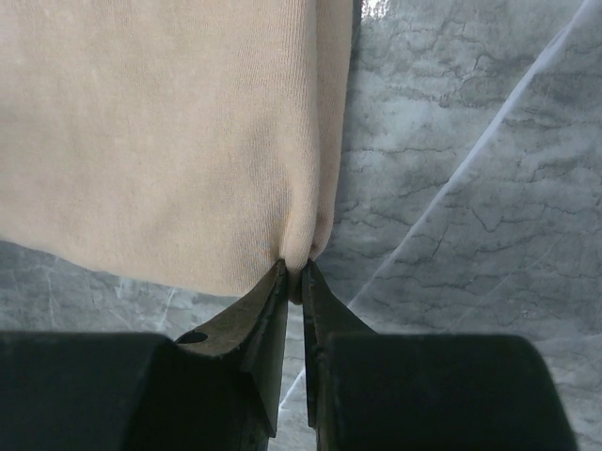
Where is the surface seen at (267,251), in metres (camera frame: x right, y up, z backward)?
(-0.016, -0.011, -0.141)

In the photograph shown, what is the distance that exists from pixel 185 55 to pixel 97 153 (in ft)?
0.207

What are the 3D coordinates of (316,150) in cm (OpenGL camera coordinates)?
(0.3, 2.3, -11.8)

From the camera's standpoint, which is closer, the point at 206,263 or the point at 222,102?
the point at 222,102

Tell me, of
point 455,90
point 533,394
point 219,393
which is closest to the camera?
point 533,394

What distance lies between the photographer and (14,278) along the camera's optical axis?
235 mm

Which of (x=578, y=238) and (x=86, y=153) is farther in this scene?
(x=86, y=153)

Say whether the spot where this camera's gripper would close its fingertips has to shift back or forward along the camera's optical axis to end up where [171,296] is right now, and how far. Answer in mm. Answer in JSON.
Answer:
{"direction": "forward", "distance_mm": 39}

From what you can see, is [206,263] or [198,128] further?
[206,263]

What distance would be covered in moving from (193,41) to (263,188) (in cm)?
5.3

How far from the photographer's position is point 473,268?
5.00 inches

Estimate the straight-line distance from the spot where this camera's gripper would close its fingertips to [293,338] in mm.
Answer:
41

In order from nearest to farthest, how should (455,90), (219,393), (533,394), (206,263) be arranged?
(533,394) < (219,393) < (455,90) < (206,263)

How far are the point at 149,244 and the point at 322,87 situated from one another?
0.337 ft

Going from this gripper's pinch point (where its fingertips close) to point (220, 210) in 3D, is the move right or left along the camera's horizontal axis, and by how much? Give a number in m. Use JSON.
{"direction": "left", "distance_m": 0.028}

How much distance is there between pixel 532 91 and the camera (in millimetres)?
101

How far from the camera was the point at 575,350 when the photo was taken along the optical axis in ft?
0.414

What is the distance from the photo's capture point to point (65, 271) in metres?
0.212

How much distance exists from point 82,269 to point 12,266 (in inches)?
2.49

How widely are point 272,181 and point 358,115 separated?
0.120ft

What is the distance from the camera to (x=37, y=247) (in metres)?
0.195

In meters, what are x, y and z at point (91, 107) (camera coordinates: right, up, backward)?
(-0.086, 0.046, -0.146)

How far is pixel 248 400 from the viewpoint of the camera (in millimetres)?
84

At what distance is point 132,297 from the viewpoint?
0.200 meters

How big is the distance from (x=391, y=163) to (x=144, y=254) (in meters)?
0.115

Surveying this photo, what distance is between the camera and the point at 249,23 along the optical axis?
0.110 m

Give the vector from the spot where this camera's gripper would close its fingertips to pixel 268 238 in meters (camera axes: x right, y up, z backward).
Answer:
(-0.010, 0.013, 0.011)
